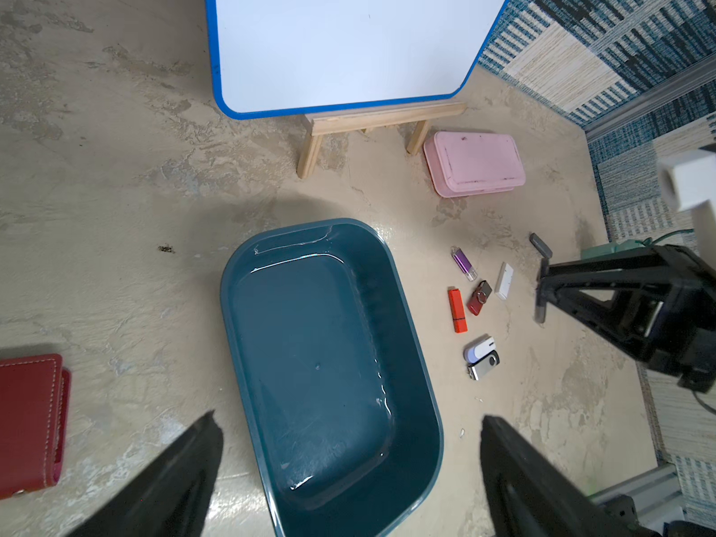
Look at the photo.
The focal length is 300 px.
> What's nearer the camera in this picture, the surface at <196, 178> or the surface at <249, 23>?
The surface at <249, 23>
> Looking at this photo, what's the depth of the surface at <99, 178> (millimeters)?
253 millimetres
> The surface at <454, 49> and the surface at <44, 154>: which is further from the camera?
The surface at <454, 49>
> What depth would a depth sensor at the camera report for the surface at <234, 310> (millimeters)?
276 millimetres
